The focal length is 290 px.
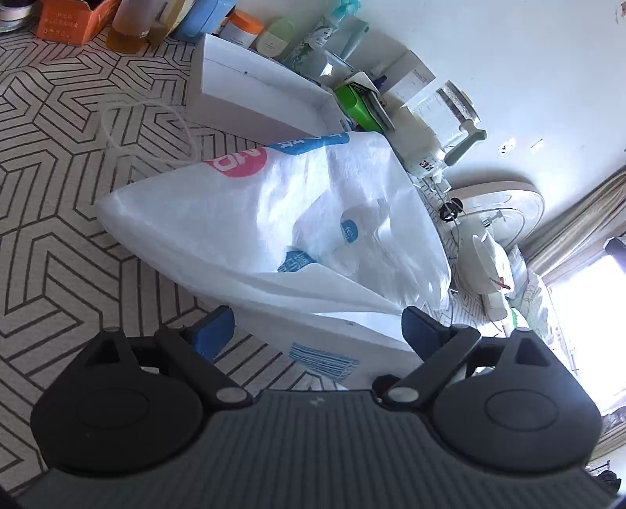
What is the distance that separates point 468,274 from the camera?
553 mm

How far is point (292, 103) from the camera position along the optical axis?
459 millimetres

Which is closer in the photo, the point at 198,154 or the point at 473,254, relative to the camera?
the point at 198,154

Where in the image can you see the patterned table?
(58, 234)

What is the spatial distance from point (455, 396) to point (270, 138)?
335mm

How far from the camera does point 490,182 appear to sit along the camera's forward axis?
120.8 cm

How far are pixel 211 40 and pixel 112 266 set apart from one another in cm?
35.5

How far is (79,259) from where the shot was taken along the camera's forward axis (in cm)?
14.5

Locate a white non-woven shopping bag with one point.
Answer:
(313, 219)

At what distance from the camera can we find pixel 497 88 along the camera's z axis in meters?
0.70

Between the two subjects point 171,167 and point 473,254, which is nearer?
point 171,167

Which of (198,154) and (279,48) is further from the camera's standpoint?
(279,48)

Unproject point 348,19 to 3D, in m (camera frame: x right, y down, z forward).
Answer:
(0.066, -0.457, 0.471)

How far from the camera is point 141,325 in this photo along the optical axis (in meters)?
0.16

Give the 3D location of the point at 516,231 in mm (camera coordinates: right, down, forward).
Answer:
(1478, -73, 1796)

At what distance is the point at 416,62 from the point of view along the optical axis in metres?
0.55

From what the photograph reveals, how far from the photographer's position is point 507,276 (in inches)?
61.34

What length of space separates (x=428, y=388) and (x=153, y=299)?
0.576 ft

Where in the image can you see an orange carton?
[74, 19]

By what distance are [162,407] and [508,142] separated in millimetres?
1314

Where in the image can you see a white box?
(254, 93)
